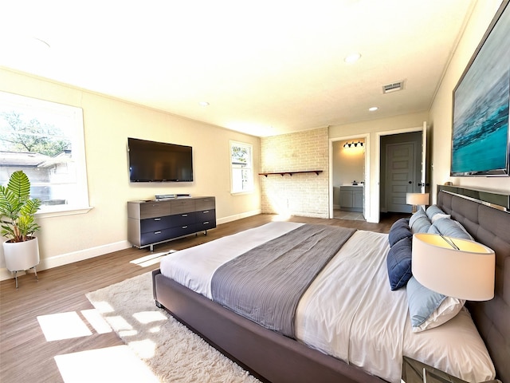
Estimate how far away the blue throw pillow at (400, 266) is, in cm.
127.7
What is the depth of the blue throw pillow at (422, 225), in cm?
180.9
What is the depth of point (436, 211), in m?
2.084
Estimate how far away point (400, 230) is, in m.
1.903
